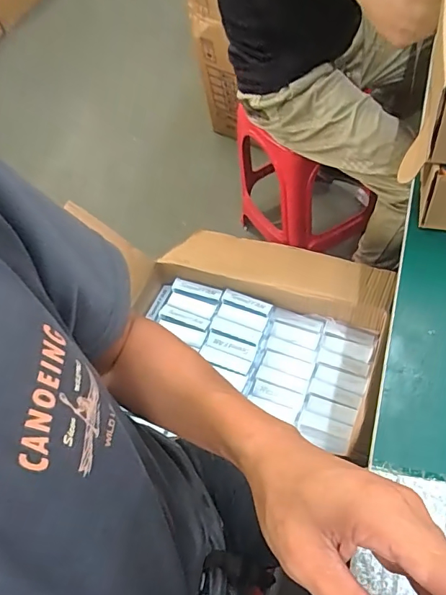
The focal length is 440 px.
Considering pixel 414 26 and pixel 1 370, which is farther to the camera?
pixel 414 26

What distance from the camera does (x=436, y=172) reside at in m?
0.43

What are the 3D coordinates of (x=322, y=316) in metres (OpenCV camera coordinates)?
(0.206, 0.045, 0.870)

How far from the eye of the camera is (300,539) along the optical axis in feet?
0.62

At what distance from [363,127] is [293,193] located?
0.37 metres

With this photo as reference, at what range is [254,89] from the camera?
1.00 metres

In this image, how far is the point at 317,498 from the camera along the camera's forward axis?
19.1 cm

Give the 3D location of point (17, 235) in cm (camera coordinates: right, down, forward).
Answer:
(-10.8, -2.9, 28.3)

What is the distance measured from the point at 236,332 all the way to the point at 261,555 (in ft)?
1.48

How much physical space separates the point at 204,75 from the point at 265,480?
177.1cm

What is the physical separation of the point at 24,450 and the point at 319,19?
886 millimetres

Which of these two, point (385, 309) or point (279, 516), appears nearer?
point (279, 516)

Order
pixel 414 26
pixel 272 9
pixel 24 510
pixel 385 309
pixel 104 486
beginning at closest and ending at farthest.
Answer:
pixel 24 510, pixel 104 486, pixel 414 26, pixel 385 309, pixel 272 9

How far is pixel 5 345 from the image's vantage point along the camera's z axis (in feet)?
0.80

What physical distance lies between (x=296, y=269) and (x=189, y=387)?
621mm

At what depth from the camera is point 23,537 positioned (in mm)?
225

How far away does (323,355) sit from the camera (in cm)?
83.2

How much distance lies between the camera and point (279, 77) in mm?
968

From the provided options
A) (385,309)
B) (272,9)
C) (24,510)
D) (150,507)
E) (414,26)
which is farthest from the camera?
(272,9)

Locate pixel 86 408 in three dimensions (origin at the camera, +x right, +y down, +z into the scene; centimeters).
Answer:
(-7.7, 6.9, 27.5)

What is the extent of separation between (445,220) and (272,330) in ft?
1.58

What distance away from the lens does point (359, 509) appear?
0.17 meters
